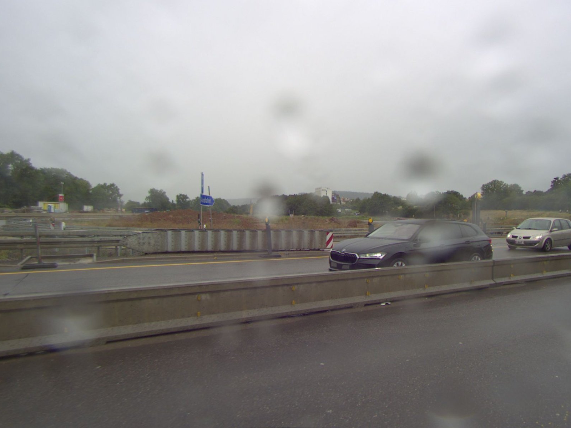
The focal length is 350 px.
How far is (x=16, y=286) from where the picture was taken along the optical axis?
11046 millimetres

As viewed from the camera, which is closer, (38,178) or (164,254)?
(164,254)

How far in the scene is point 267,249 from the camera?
13.5 metres

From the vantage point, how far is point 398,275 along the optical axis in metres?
6.39

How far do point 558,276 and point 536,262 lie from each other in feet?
3.75

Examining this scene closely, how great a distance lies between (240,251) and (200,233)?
6.32 feet

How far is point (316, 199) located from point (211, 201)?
5431 millimetres

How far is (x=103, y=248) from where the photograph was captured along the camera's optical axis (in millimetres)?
14314

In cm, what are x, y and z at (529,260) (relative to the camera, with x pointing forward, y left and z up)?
(888, -624, -114)

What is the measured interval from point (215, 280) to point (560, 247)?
37.8 ft

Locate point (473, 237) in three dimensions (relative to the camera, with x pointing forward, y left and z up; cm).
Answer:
(756, -408, -48)

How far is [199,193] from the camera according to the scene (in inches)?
636

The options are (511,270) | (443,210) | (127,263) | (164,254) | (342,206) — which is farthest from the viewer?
(443,210)

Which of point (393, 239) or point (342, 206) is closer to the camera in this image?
point (393, 239)

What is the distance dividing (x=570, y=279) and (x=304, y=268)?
9.14 m

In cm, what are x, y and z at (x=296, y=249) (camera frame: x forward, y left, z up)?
(1470, -47, -141)

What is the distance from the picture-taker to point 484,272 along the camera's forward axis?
25.8ft

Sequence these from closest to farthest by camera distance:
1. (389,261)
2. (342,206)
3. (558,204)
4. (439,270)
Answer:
1. (389,261)
2. (439,270)
3. (558,204)
4. (342,206)

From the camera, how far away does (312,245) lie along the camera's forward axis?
15667 millimetres

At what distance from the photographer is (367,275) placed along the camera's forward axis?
608 centimetres

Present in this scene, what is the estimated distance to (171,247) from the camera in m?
13.7

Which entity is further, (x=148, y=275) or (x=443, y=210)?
(x=443, y=210)

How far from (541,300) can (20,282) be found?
49.4 ft
